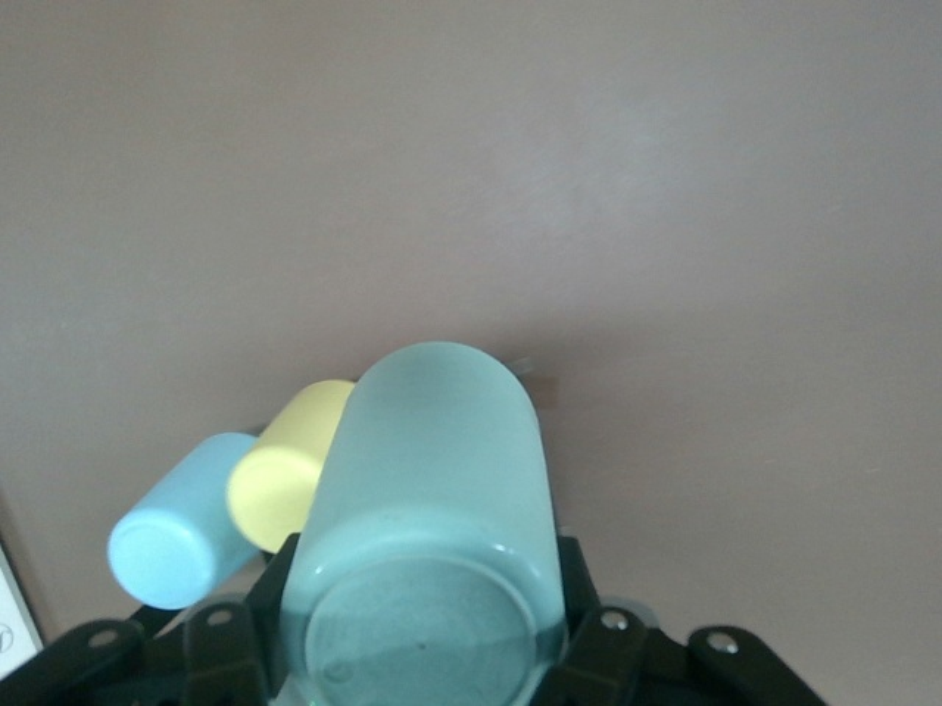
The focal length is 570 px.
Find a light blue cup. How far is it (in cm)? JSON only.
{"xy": [423, 602], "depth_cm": 10.5}
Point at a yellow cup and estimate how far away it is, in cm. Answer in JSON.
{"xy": [273, 484], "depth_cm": 26.1}
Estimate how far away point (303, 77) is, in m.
0.387
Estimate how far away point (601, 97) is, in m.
0.371
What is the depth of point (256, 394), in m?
0.430
